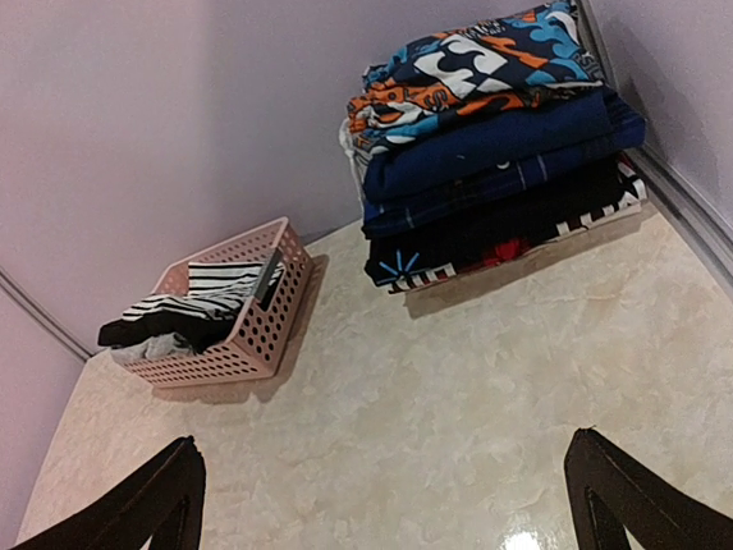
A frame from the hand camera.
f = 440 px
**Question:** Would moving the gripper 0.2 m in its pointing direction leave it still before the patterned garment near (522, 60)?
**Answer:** Yes

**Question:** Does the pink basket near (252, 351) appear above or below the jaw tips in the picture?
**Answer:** Above

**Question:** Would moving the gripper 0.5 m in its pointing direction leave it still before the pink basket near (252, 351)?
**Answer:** No

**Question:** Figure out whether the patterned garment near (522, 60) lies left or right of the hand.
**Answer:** Right

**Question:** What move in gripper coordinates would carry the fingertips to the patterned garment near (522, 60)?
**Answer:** Right: 0.119 m, up: 0.086 m, forward: 0.299 m

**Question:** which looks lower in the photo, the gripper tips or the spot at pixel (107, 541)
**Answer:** The spot at pixel (107, 541)

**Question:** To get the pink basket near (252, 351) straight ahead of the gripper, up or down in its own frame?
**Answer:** Down

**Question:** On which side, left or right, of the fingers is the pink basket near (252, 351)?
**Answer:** Left

